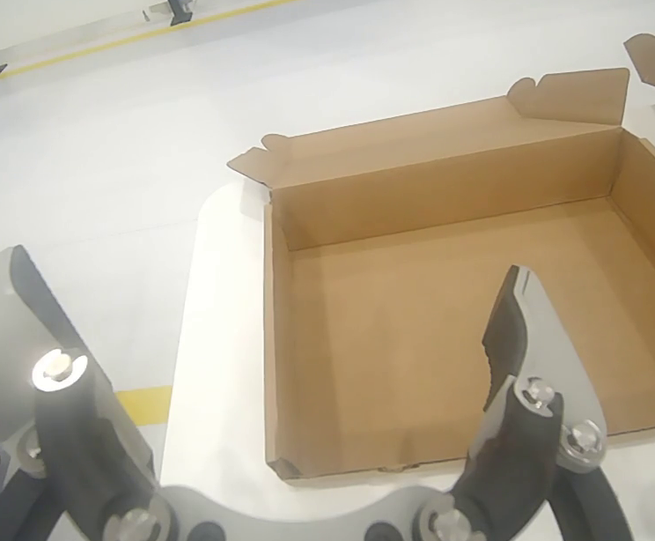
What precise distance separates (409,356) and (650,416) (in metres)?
0.159

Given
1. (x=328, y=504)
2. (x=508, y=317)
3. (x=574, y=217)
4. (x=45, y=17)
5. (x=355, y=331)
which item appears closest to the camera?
(x=508, y=317)

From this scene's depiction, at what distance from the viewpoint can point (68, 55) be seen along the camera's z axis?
275.5 cm

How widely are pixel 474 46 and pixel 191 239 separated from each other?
5.154 ft

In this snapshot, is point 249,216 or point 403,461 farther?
point 249,216

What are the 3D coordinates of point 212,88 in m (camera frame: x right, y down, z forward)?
(-0.603, -0.956, 2.131)

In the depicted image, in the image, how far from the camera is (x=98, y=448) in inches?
2.79

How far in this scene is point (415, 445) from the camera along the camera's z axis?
0.960 feet

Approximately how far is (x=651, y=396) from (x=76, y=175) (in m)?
2.179

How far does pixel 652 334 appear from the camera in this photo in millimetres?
312

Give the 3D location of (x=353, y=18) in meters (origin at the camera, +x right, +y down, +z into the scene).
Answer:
(0.151, -1.430, 2.320)

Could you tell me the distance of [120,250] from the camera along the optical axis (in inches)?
60.78

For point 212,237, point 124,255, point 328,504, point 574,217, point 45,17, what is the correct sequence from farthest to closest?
1. point 45,17
2. point 124,255
3. point 212,237
4. point 574,217
5. point 328,504

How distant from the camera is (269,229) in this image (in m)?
0.339

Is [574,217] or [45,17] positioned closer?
[574,217]

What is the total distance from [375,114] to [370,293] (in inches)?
61.06

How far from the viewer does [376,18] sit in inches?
89.40

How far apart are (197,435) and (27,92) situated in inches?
125.05

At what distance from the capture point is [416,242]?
397 millimetres

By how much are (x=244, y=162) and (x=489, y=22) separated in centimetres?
216.8

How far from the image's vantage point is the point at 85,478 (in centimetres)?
6.7

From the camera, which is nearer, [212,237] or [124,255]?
[212,237]

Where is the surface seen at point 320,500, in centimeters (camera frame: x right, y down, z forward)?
(-0.4, 15.2, 28.3)
